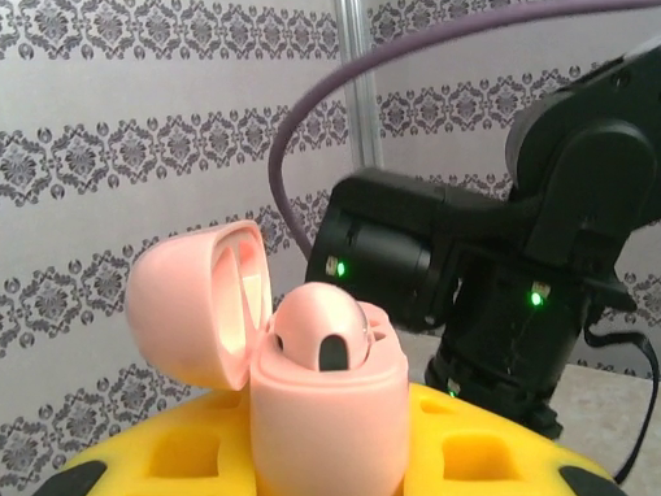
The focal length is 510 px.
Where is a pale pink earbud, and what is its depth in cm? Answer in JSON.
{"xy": [320, 323], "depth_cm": 6.2}
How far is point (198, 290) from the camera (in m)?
0.062
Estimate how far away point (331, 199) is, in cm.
23.0
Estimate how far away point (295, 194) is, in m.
0.760
